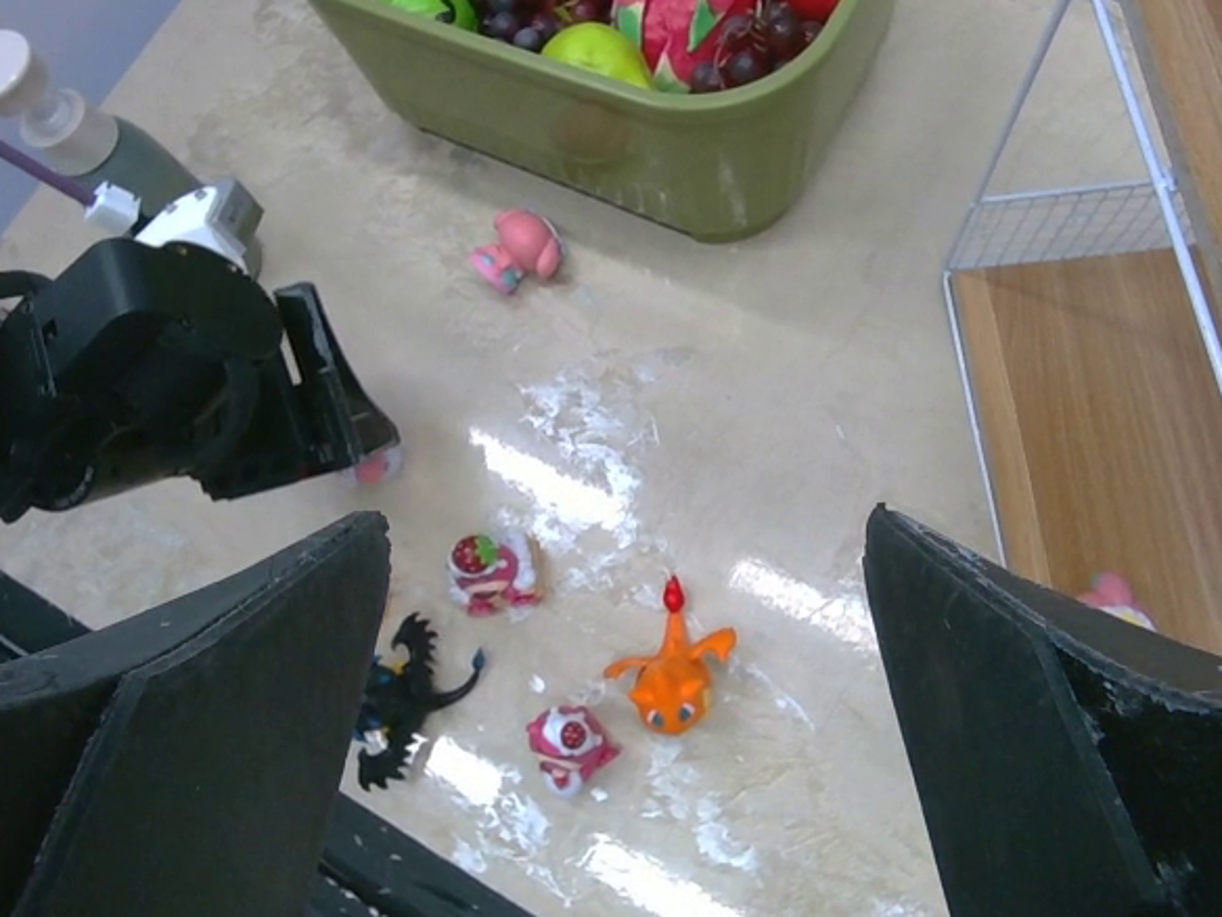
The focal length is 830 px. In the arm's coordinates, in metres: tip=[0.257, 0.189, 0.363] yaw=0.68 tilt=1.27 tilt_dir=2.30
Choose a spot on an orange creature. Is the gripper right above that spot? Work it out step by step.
Orange creature: pixel (670, 691)
Where the gripper would land: (729, 689)
Error right in the image ≈ -0.026 m
Error up in the image ≈ -0.006 m
Image right, in the arm's axes = (cos(yaw), sin(yaw)) = (cos(0.68), sin(0.68)) = (0.778, 0.629)
Image up, in the arm's axes = (-sin(yaw), cos(yaw)) = (-0.629, 0.778)
Move = error right × image right + error up × image up = -0.026 × (0.778, 0.629) + (-0.006) × (-0.629, 0.778) = (-0.016, -0.021) m
New position = tip + move = (0.257, 0.189) + (-0.016, -0.021) = (0.241, 0.168) m
Distance to move = √((-0.016)² + (-0.021)²) = 0.026 m
Lined up (within 0.02 m)? 0.026 ≥ 0.02, so no
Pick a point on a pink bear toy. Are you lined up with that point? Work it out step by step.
Pink bear toy: pixel (526, 248)
Where the gripper would land: (729, 689)
Error right in the image ≈ -0.118 m
Error up in the image ≈ 0.278 m
Image right, in the arm's axes = (cos(yaw), sin(yaw)) = (cos(0.68), sin(0.68)) = (0.778, 0.629)
Image up, in the arm's axes = (-sin(yaw), cos(yaw)) = (-0.629, 0.778)
Move = error right × image right + error up × image up = -0.118 × (0.778, 0.629) + 0.278 × (-0.629, 0.778) = (-0.267, 0.142) m
New position = tip + move = (0.257, 0.189) + (-0.267, 0.142) = (-0.010, 0.331) m
Distance to move = √((-0.267)² + 0.142²) = 0.302 m
Lined up (within 0.02 m)? 0.302 ≥ 0.02, so no
